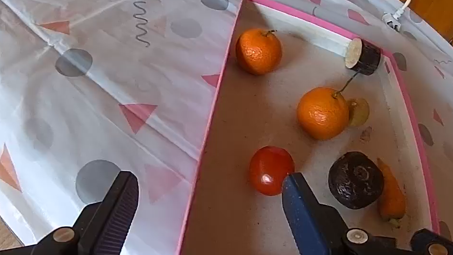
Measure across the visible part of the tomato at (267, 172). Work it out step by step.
Actual span ≈ 3.0 cm
Opposite edges: (256, 189), (283, 148)
Apparent span = √((283 − 256)² + (189 − 148)²) = 49 px
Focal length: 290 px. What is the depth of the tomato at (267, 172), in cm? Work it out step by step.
Distance from the camera = focal length × actual span ÷ apparent span = 290 × 3.0 ÷ 49 = 17.8 cm
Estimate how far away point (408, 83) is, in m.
0.318
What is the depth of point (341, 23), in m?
0.334
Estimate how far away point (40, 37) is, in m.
0.218
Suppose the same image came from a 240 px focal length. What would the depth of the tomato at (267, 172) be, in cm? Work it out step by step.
Distance from the camera = focal length × actual span ÷ apparent span = 240 × 3.0 ÷ 49 = 14.7 cm
